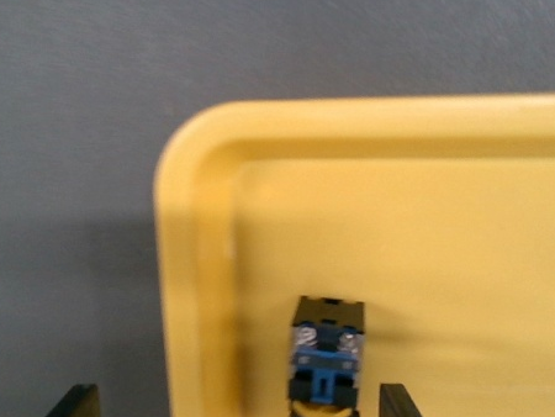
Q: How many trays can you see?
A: There is one tray in view.
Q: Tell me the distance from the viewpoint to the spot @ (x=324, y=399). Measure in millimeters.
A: 189 mm
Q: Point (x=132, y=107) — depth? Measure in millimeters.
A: 224 mm
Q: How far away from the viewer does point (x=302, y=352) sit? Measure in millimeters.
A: 190 mm
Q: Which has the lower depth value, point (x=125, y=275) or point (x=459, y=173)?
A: point (x=459, y=173)
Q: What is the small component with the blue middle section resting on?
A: In the yellow tray.
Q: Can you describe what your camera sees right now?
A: A yellow tray with a rounded corner and raised rim sits on a plain grey surface. Inside it, near the bottom of the view, is a small black and blue component with metallic screw-like parts and a bit of yellow at its lower end. Two dark gripper fingertips show at the bottom edge, one on either side of the component.
